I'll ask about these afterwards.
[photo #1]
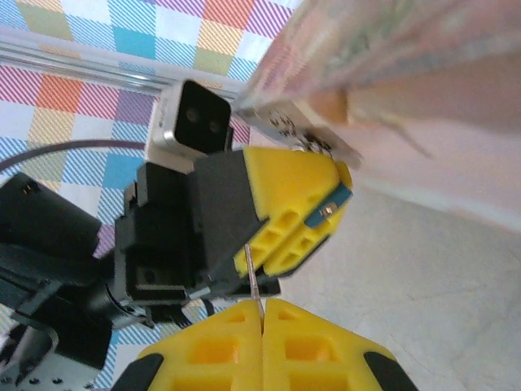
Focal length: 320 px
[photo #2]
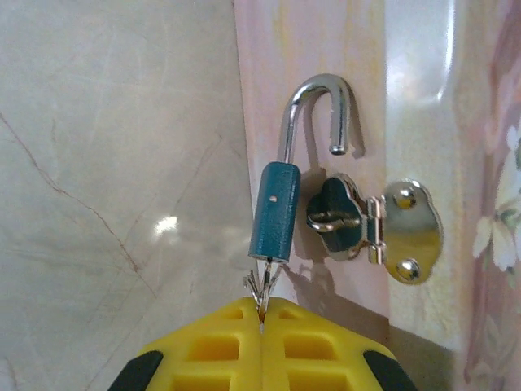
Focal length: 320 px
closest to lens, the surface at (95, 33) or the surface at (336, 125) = surface at (336, 125)
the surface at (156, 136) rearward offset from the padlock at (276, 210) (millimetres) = 32
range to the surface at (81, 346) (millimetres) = 107
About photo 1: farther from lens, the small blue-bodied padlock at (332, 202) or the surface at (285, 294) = surface at (285, 294)
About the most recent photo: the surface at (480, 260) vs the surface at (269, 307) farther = surface at (269, 307)
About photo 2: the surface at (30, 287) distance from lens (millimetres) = 98
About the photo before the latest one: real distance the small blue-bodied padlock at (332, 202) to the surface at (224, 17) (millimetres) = 608
